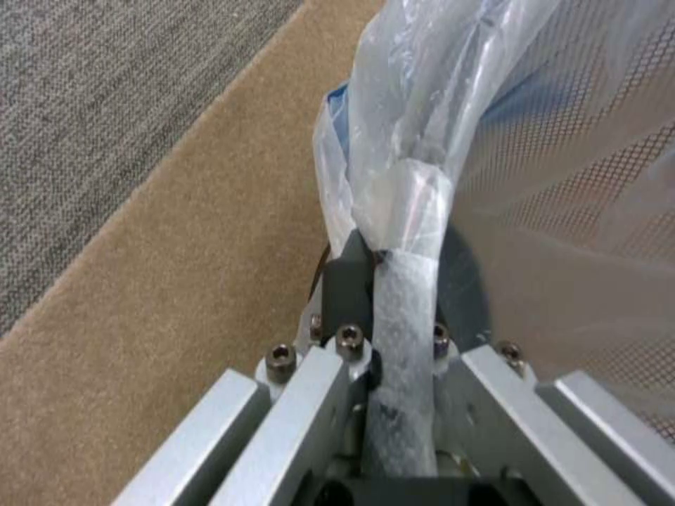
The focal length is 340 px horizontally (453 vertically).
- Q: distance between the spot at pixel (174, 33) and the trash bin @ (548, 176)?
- 41.8 cm
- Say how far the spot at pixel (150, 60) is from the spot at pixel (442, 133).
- 40.0 cm
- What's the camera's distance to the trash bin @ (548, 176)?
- 21.7 cm
